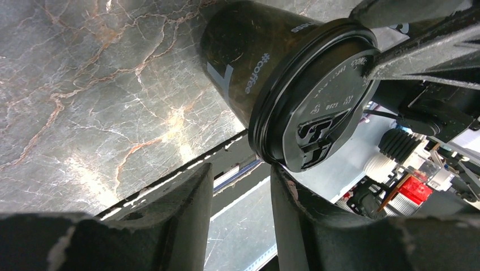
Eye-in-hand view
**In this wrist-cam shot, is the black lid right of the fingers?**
yes

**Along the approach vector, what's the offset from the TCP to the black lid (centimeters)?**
0.6 centimeters

